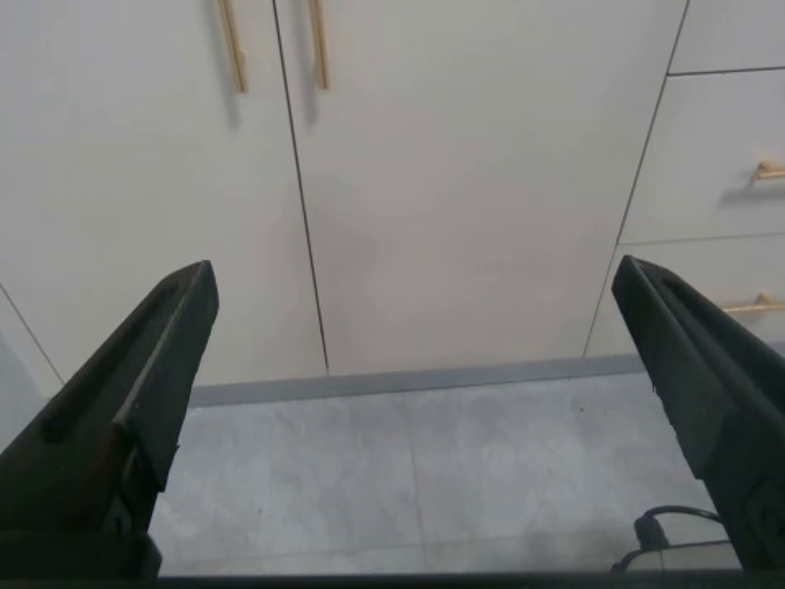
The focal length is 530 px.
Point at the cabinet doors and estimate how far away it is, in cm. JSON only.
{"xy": [463, 164], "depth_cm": 62.3}
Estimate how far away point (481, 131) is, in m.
0.599
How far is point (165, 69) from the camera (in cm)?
52.4
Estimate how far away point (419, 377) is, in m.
0.952
